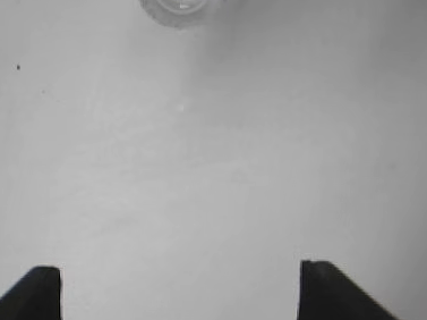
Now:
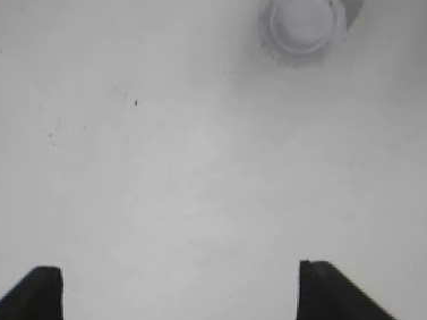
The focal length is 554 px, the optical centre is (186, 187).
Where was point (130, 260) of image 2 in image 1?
[25, 234]
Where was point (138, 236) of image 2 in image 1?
[32, 209]
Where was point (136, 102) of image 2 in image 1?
[18, 66]
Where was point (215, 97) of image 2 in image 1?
[100, 60]
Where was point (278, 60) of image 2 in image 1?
[159, 21]
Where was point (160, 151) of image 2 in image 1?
[47, 119]
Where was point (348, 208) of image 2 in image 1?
[238, 170]
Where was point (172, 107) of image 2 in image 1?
[57, 71]
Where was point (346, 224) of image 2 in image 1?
[237, 186]
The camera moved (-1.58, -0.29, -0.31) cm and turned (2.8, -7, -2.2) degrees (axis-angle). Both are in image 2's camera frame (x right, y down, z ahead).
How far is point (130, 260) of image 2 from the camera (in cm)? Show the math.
Match in image 1: (25, 234)
Lens distortion: small
With the camera's turn undone = (25, 234) rotated by (-2.8, 7, 2.2) degrees = (93, 255)
Parallax in x = 93 - 130 = -37 px
Pixels from centre = 93 - 186 = -93 px
Depth = (focal length * move right - pixels from centre * move ahead) / parallax = (554 * (-1.58) - (-93) * (-0.31)) / (-37) = (-875.32 - 28.83) / (-37) = -904.15 / (-37) = 24.4 cm
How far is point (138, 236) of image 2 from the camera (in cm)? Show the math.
Match in image 1: (32, 209)
Lens distortion: small
With the camera's turn undone = (32, 209) rotated by (-2.8, 7, 2.2) degrees = (101, 231)
Parallax in x = 101 - 138 = -37 px
Pixels from centre = 101 - 186 = -85 px
Depth = (focal length * move right - pixels from centre * move ahead) / parallax = (554 * (-1.58) - (-85) * (-0.31)) / (-37) = (-875.32 - 26.35) / (-37) = -901.67 / (-37) = 24.4 cm
